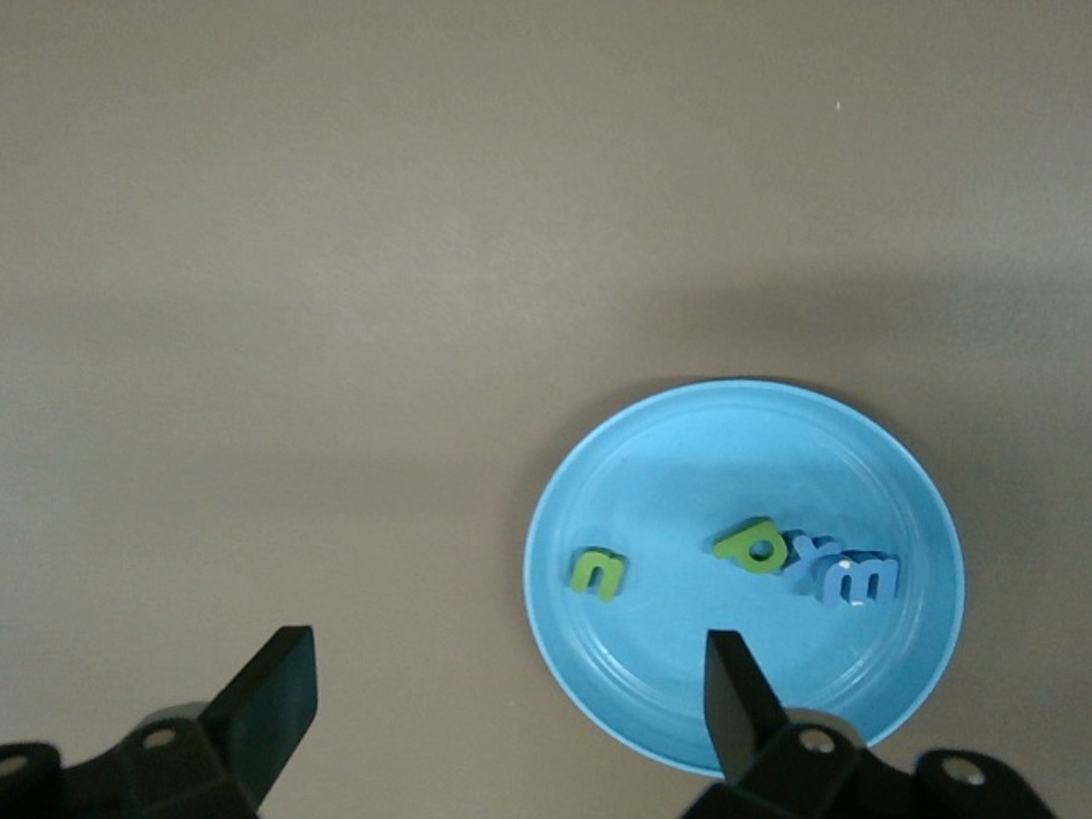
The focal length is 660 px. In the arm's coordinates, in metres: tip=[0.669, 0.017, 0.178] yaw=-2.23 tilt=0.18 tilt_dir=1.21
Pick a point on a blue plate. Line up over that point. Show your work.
Blue plate: at (703, 459)
Where the gripper would land: (591, 493)
Offset right in the image ≈ 0.054 m
Offset up in the image ≈ 0.017 m
Image right, in the arm's axes = (cos(yaw), sin(yaw)) = (cos(-2.23), sin(-2.23)) = (-0.612, -0.790)
Image up, in the arm's axes = (-sin(yaw), cos(yaw)) = (0.790, -0.612)
Move = offset right × image right + offset up × image up = 0.054 × (-0.612, -0.790) + 0.017 × (0.790, -0.612) = (-0.020, -0.053) m
New position = tip + move = (0.669, 0.017) + (-0.020, -0.053) = (0.649, -0.036) m
Distance to move = √((-0.020)² + (-0.053)²) = 0.057 m
Lined up to begin with (within 0.02 m)? 0.057 ≥ 0.02, so no
